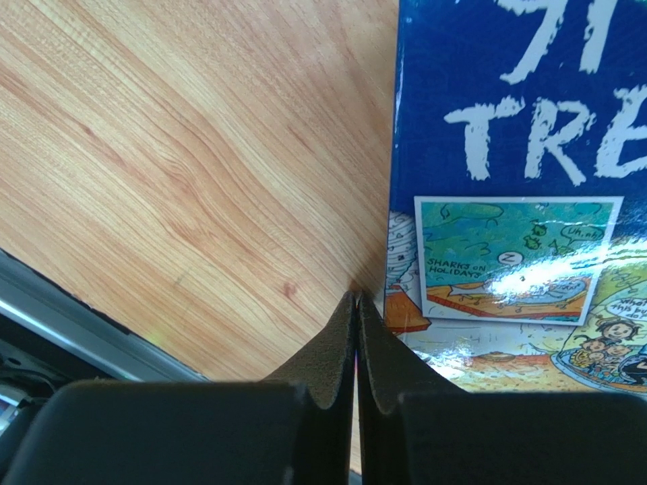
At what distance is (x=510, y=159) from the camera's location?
78 millimetres

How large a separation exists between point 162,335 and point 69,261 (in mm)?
49

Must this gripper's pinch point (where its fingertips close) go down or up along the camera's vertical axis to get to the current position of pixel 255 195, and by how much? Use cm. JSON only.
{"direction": "up", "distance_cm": 3.4}

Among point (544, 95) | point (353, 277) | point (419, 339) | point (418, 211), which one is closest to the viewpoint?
point (544, 95)

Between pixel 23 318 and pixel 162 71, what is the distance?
0.159m

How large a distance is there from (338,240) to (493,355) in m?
0.055

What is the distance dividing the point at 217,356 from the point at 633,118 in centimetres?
18.1

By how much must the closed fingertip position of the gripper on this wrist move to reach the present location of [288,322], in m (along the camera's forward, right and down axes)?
(0.022, -0.025, 0.011)

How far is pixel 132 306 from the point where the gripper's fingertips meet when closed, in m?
0.100

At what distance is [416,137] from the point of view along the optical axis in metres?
0.080

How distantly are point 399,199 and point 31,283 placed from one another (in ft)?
0.588

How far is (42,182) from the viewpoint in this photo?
0.149 meters

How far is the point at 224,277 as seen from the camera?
0.160 meters

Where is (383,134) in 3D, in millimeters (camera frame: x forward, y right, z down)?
(107, 15, -26)

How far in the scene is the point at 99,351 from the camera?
219 millimetres

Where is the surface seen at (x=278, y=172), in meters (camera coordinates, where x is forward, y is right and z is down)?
(0.122, -0.012, -0.019)

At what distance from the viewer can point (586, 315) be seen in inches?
3.82

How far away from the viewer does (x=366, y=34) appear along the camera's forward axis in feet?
0.301

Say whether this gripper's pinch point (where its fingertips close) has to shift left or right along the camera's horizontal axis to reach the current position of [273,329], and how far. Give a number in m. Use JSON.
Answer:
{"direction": "left", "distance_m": 0.031}

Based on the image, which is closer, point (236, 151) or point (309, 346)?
point (309, 346)

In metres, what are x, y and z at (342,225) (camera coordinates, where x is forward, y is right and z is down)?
(0.130, 0.006, -0.005)

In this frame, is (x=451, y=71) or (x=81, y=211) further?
(x=81, y=211)

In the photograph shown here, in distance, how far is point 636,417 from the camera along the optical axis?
3.0 cm

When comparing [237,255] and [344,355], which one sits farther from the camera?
[237,255]

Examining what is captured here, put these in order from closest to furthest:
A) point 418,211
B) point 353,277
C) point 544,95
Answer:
point 544,95
point 418,211
point 353,277

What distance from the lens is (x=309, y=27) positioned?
9.4cm
